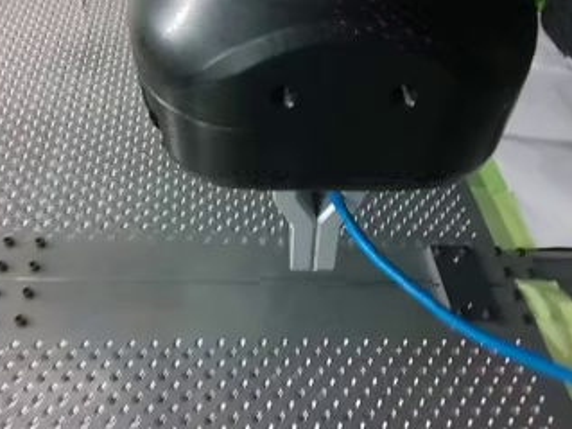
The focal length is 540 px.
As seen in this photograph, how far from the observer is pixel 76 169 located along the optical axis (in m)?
0.623

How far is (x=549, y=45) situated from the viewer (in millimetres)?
1056

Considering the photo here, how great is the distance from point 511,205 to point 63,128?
22.25 inches

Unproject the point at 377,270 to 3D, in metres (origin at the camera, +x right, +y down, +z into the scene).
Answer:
(0.099, 0.060, 0.590)

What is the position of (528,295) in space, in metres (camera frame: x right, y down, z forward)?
(0.262, 0.088, 0.597)

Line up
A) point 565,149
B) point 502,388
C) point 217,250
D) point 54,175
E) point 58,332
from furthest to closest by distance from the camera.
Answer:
point 565,149 > point 54,175 > point 217,250 > point 502,388 > point 58,332

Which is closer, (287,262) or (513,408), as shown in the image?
(513,408)

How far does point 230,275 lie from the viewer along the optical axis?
1.820ft

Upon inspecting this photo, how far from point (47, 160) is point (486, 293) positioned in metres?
0.512

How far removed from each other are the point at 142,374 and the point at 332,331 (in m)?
0.182

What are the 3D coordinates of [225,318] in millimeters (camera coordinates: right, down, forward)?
(-59, 100, 518)

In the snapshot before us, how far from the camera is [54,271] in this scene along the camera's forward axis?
1.725 ft

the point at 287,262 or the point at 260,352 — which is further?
the point at 287,262

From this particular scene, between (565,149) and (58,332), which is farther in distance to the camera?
(565,149)

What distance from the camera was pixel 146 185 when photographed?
62.2 centimetres

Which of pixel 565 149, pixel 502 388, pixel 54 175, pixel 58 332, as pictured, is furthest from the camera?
pixel 565 149

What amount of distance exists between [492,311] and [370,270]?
13.1 cm

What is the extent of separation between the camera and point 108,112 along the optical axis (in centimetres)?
69.9

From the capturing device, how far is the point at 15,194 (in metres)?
0.583

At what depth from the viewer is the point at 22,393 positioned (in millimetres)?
441

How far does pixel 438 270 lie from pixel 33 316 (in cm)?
41.3

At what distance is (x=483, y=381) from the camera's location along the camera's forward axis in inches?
20.30

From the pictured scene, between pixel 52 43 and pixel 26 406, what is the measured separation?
0.544 m
